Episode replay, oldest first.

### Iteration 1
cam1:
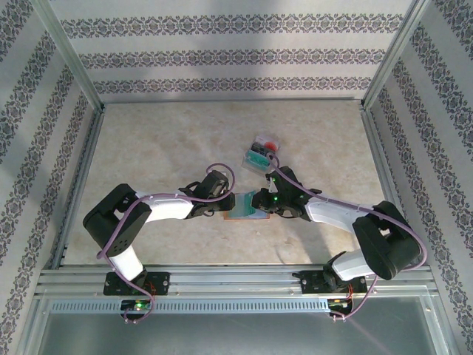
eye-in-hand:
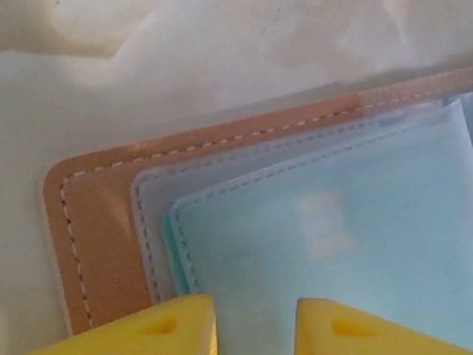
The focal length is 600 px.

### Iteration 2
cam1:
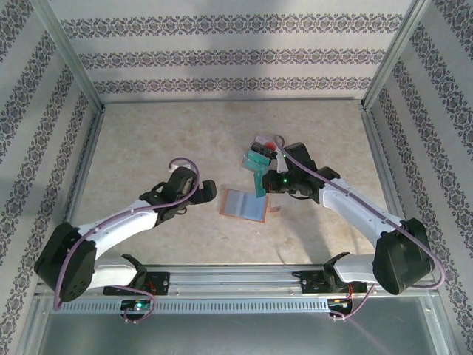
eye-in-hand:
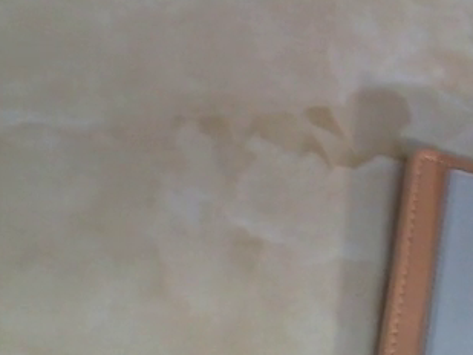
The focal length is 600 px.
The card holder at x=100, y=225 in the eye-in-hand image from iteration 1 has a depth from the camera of 9.6 centimetres.
